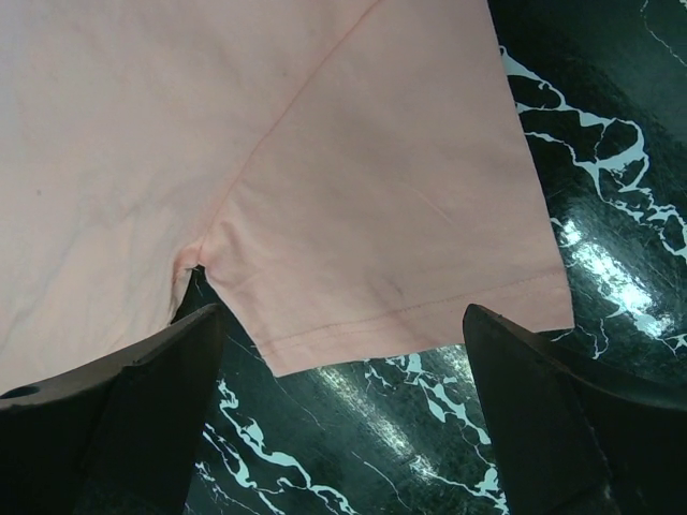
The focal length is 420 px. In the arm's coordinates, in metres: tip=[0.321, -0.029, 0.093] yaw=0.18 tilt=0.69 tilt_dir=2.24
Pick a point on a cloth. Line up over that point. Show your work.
Cloth: pixel (323, 152)
Where the gripper would land: (401, 259)
Offset right in the image ≈ -0.041 m
Offset up in the image ≈ 0.055 m
Image right, in the arm's axes = (cos(yaw), sin(yaw)) = (cos(0.18), sin(0.18)) = (0.984, 0.179)
Image up, in the arm's axes = (-sin(yaw), cos(yaw)) = (-0.179, 0.984)
Move = offset right × image right + offset up × image up = -0.041 × (0.984, 0.179) + 0.055 × (-0.179, 0.984) = (-0.050, 0.047) m
Target = tip + move = (0.321, -0.029) + (-0.050, 0.047) = (0.271, 0.018) m
Distance to move = √((-0.050)² + 0.047²) = 0.069 m
Lined up before the move (within 0.02 m)? 0.069 ≥ 0.02, so no
